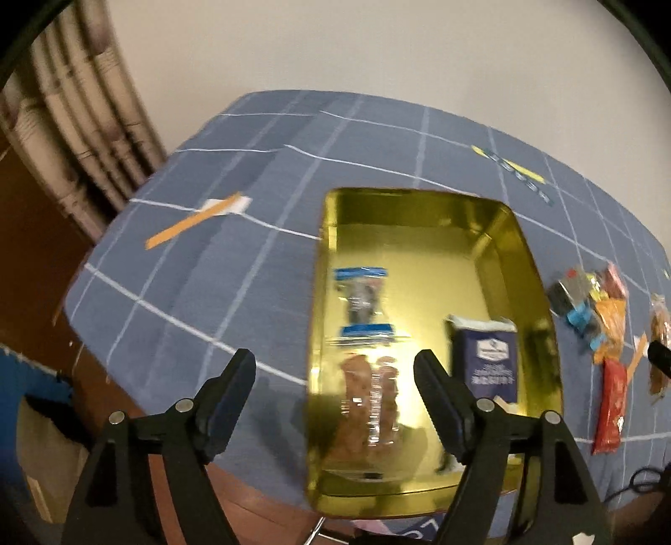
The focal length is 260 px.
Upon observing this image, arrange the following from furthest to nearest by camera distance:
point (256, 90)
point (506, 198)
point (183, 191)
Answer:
point (256, 90) → point (183, 191) → point (506, 198)

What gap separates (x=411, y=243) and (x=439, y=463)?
0.627 feet

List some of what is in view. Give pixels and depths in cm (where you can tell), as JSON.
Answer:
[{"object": "long red pack", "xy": [611, 406]}, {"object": "dark blue cracker bag", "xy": [487, 360], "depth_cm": 16.3}, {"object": "gold tin", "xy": [541, 294], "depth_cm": 15.4}, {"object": "light blue sweet", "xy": [581, 316]}, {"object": "clear nut pack", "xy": [372, 402]}, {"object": "orange pack", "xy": [611, 323]}]

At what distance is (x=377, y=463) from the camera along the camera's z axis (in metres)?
0.139

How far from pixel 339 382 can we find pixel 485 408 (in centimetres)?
11.1

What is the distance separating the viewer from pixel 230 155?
12.73 inches

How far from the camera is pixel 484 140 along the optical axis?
33.2cm

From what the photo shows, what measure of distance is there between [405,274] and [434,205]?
69 mm

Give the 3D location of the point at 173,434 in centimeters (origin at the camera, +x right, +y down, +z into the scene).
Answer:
(-4.7, 4.4, 5.6)

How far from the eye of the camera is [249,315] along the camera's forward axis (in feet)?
0.666

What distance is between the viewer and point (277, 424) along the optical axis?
0.544ft

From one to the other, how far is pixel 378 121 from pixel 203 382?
419 millimetres

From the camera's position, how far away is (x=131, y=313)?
210mm

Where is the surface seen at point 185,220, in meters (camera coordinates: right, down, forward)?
(-0.177, -0.078, 0.265)

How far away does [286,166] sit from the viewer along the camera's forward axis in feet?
0.942

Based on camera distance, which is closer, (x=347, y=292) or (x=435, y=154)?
(x=347, y=292)

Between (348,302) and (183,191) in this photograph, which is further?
(183,191)

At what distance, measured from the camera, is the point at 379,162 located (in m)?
0.297
